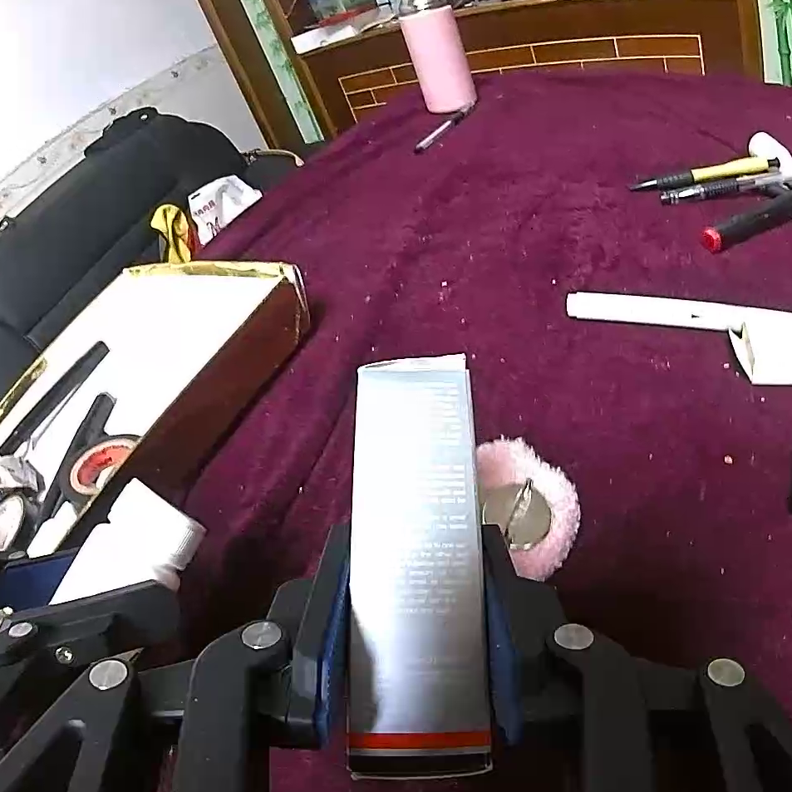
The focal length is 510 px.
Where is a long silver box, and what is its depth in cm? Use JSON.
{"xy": [415, 539], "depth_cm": 10.1}
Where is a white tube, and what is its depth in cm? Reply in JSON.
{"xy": [667, 312], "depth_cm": 23.2}
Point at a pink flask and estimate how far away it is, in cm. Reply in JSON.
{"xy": [435, 53], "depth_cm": 51.0}
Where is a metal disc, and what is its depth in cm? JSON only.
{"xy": [530, 506], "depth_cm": 16.9}
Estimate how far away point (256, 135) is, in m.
1.60
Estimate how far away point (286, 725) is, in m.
0.06
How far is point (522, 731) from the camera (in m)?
0.07
